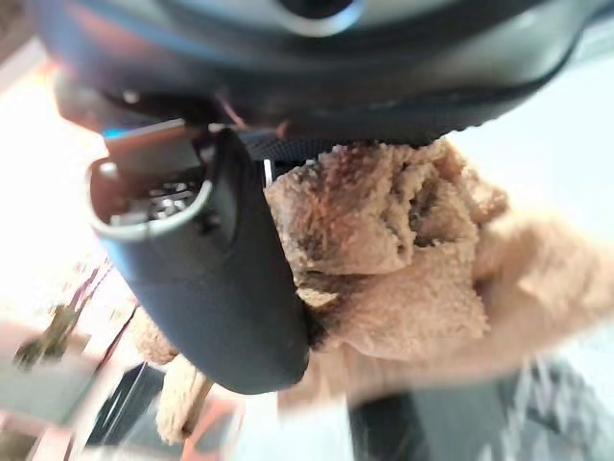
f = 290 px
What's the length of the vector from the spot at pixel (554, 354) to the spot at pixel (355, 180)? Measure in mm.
I get 82 millimeters.

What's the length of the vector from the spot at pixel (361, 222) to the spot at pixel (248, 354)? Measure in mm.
I get 44 millimeters.

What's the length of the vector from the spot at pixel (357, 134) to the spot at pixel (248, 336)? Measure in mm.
I get 53 millimeters.

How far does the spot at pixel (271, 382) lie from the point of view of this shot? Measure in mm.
That's 81 millimeters.

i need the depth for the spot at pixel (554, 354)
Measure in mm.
Somewhere near 86 millimeters.

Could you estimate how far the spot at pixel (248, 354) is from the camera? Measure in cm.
The spot at pixel (248, 354) sits about 7.3 centimeters away.

